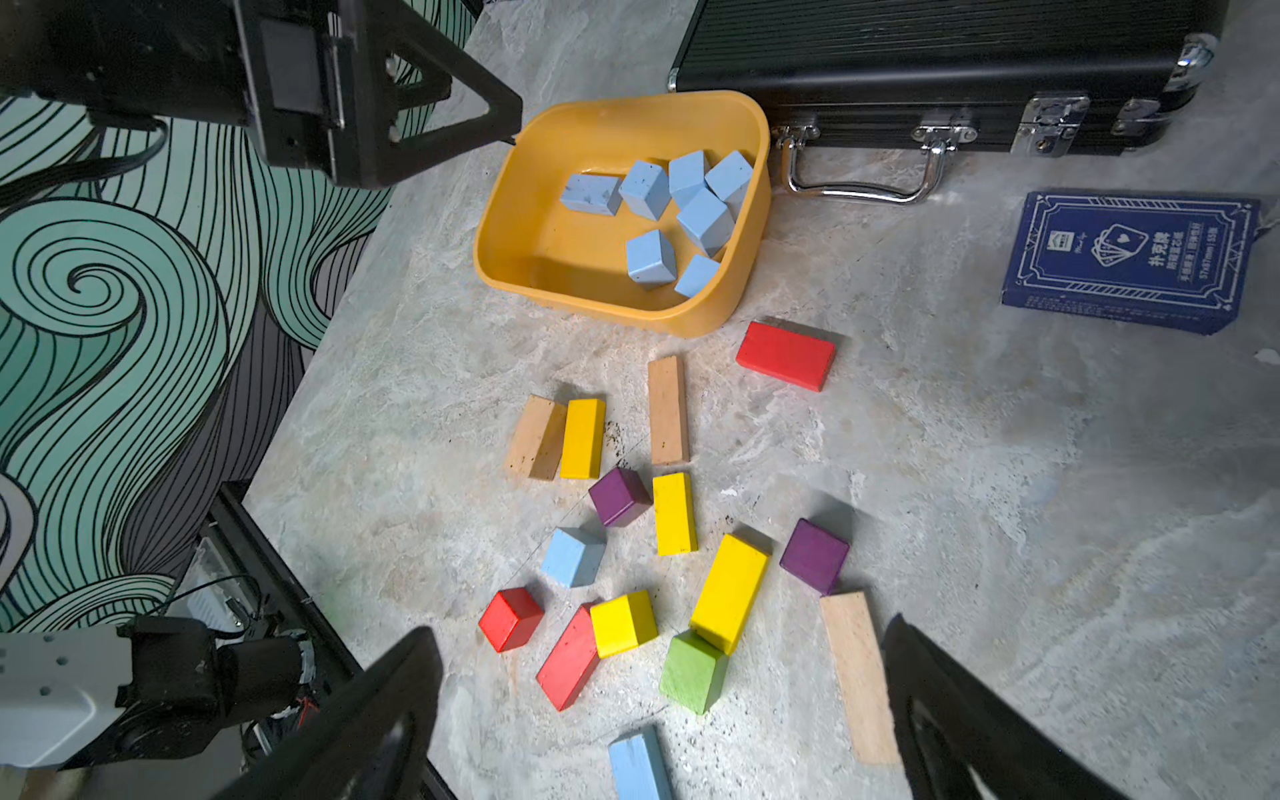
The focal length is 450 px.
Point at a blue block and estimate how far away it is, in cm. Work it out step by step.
Location: (575, 551)
Edges: (548, 548), (598, 567)
Size in pixels = sqrt((598 - 548)^2 + (567 - 548)^2) = 53 px
Actual size ≈ 3.9 cm
Depth = focal length * actual size / size in pixels = 450 * 3.9 / 53 = 33.1 cm
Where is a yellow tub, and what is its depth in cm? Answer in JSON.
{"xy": [549, 251], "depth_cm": 43.4}
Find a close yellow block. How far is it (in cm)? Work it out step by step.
Location: (731, 587)
Edges: (704, 585), (752, 604)
Size in pixels = sqrt((752 - 704)^2 + (604 - 585)^2) = 52 px
Actual size ≈ 3.1 cm
Depth = focal length * actual size / size in pixels = 450 * 3.1 / 52 = 26.8 cm
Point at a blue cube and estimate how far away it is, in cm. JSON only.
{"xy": [651, 254], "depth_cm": 35.0}
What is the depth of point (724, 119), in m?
0.336
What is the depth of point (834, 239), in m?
0.325
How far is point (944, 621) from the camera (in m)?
0.246
